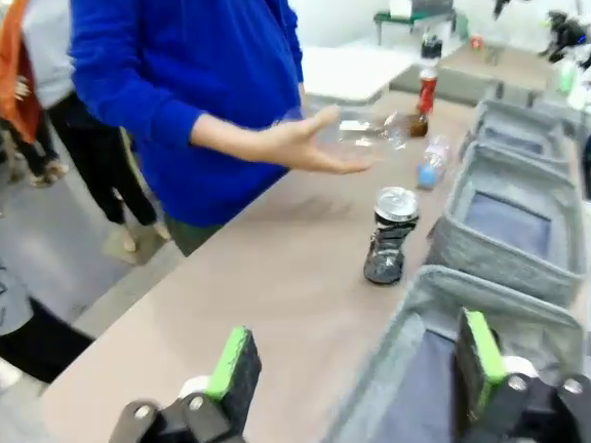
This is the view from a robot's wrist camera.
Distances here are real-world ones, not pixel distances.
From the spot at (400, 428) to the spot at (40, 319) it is 105.4 centimetres.
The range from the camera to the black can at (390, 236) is 44.3 centimetres.
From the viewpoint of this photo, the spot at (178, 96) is 54.7 centimetres away.
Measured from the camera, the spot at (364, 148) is 52.3 centimetres away.
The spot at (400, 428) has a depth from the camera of 33.4 centimetres.
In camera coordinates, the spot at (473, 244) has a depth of 41.8 centimetres.
